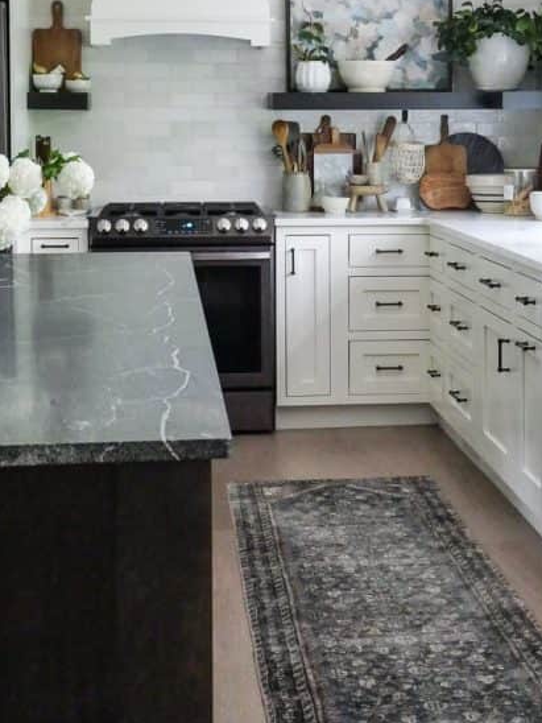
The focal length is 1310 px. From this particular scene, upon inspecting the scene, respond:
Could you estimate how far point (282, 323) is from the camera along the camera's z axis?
572 cm

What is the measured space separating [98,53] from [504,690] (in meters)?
3.92

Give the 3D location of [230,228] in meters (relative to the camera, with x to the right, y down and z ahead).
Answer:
(-0.18, -0.57, 5.60)

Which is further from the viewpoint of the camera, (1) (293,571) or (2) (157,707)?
(1) (293,571)

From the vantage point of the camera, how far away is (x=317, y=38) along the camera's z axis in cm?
603

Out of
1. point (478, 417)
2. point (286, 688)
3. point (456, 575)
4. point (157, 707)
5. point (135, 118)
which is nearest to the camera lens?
point (157, 707)

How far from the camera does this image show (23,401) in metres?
1.98

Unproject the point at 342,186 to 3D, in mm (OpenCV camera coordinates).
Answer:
(346, -849, 6306)

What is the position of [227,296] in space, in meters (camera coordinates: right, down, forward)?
(-0.19, -0.28, 5.67)

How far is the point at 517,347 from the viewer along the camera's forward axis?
430 cm

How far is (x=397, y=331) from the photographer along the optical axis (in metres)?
5.78

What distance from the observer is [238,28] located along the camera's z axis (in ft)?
19.0

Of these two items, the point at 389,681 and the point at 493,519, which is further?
the point at 493,519

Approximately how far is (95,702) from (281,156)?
13.1 ft

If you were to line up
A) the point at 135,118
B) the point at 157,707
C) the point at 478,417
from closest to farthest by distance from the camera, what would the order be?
1. the point at 157,707
2. the point at 478,417
3. the point at 135,118

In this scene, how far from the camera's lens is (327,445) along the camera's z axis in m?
5.60

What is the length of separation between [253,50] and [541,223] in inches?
66.2

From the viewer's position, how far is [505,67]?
592 centimetres

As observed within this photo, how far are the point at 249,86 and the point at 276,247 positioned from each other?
0.96m

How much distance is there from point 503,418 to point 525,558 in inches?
23.8

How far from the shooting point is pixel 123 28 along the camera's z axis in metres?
5.74

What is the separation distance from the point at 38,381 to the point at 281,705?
4.37 ft

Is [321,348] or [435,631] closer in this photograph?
[435,631]
